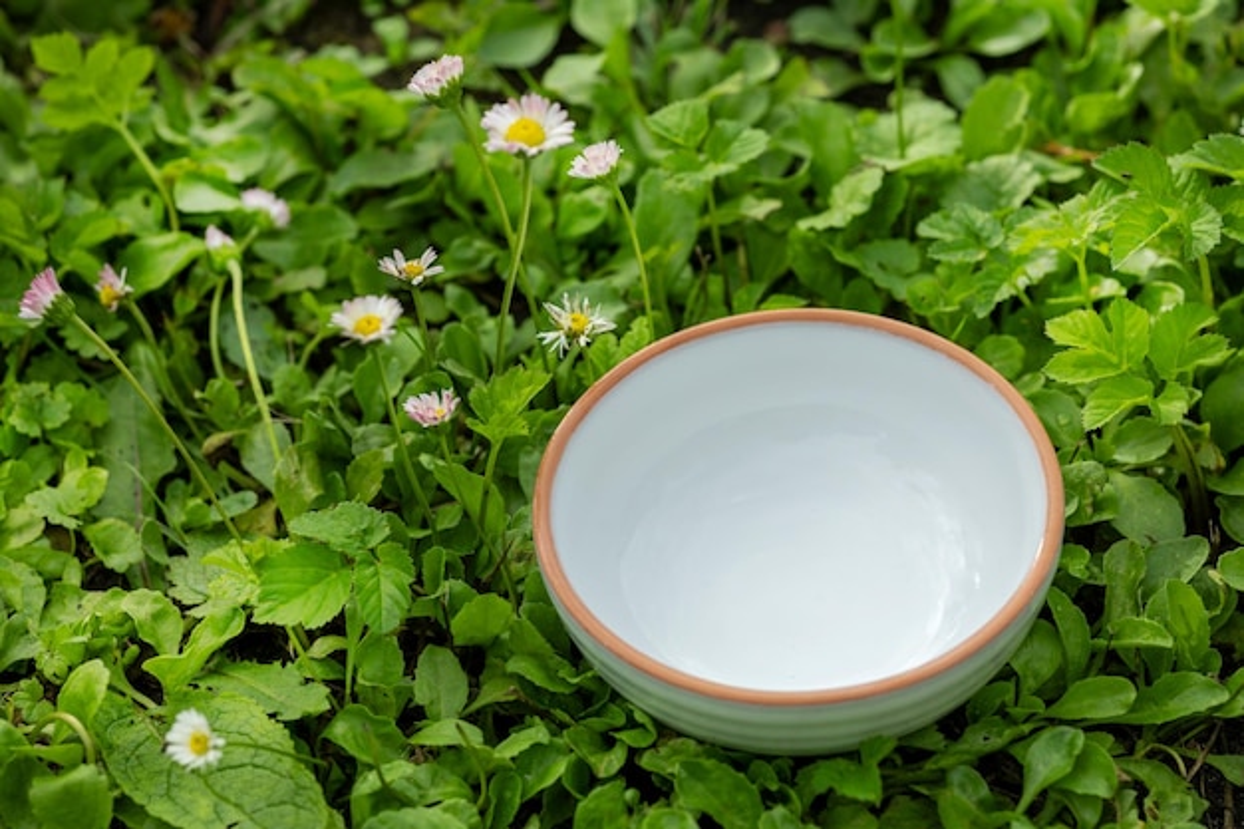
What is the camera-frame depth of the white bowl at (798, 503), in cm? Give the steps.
Edge pixels: (531, 530), (1065, 530)
True size across the line of sight ≈ 15.6 cm
Size in pixels = 1065 - 531 = 534 px
Focal length ≈ 2580 px
Depth = focal length · true size / size in pixels = 2580 · 15.6 / 534 = 75.4 cm
